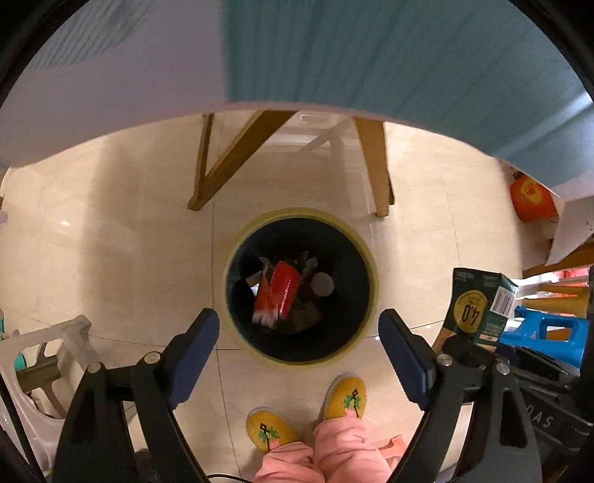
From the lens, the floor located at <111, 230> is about 505 millimetres away.
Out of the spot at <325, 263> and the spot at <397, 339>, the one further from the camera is the spot at <325, 263>.
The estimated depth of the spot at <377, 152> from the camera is 290 millimetres.
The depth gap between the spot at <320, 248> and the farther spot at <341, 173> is 177 millimetres.
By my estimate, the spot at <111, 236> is 502 millimetres from the camera.
